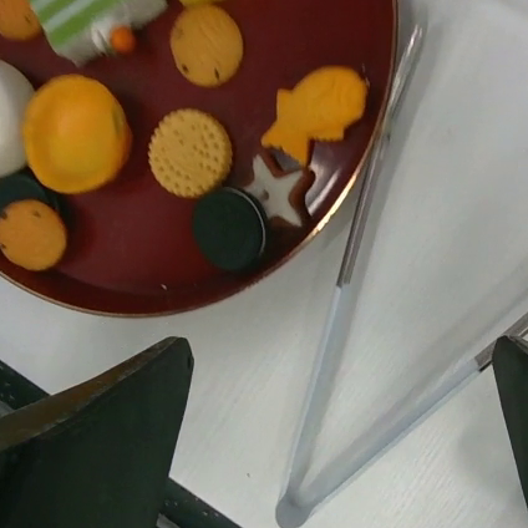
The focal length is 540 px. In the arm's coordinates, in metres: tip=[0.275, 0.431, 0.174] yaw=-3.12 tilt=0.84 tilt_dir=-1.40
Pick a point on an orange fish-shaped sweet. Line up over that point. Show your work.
Orange fish-shaped sweet: pixel (316, 108)
Spot straight below the gripper: (388, 298)
Gap right in the picture ≈ -0.036 m
Gap up in the picture ≈ 0.101 m
Picture right, in the arm's axes = (cos(yaw), sin(yaw)) = (cos(-3.12), sin(-3.12)) = (-1.000, -0.022)
Picture up, in the arm's axes = (-sin(yaw), cos(yaw)) = (0.022, -1.000)
Move = gap right · picture right + gap up · picture up = -0.036 · (-1.000, -0.022) + 0.101 · (0.022, -1.000) = (0.038, -0.100) m
Target = tip + move = (0.275, 0.431) + (0.038, -0.100) = (0.313, 0.331) m
Length of the move = √(0.038² + (-0.100)²) = 0.107 m
Lined up to begin with (within 0.02 m)? 0.107 ≥ 0.02, so no
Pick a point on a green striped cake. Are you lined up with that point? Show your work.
Green striped cake: pixel (82, 10)
Spot straight below the gripper: (388, 298)
Gap right in the picture ≈ -0.160 m
Gap up in the picture ≈ 0.154 m
Picture right, in the arm's axes = (cos(yaw), sin(yaw)) = (cos(-3.12), sin(-3.12)) = (-1.000, -0.022)
Picture up, in the arm's axes = (-sin(yaw), cos(yaw)) = (0.022, -1.000)
Move = gap right · picture right + gap up · picture up = -0.160 · (-1.000, -0.022) + 0.154 · (0.022, -1.000) = (0.163, -0.150) m
Target = tip + move = (0.275, 0.431) + (0.163, -0.150) = (0.438, 0.281) m
Length of the move = √(0.163² + (-0.150)²) = 0.222 m
Lined up (within 0.02 m)? 0.222 ≥ 0.02, so no
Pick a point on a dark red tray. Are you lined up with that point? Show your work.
Dark red tray: pixel (133, 270)
Spot straight below the gripper: (388, 298)
Gap right in the picture ≈ -0.154 m
Gap up in the picture ≈ 0.015 m
Picture right, in the arm's axes = (cos(yaw), sin(yaw)) = (cos(-3.12), sin(-3.12)) = (-1.000, -0.022)
Picture up, in the arm's axes = (-sin(yaw), cos(yaw)) = (0.022, -1.000)
Move = gap right · picture right + gap up · picture up = -0.154 · (-1.000, -0.022) + 0.015 · (0.022, -1.000) = (0.154, -0.012) m
Target = tip + move = (0.275, 0.431) + (0.154, -0.012) = (0.429, 0.419) m
Length of the move = √(0.154² + (-0.012)²) = 0.154 m
Lined up (within 0.02 m)? 0.154 ≥ 0.02, so no
